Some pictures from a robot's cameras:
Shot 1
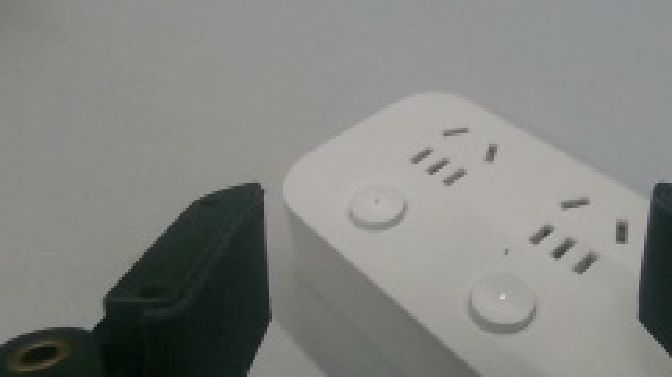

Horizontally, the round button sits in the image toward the right.
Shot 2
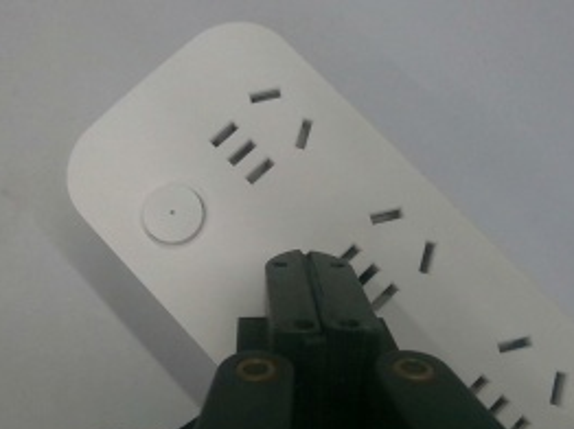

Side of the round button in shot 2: left.
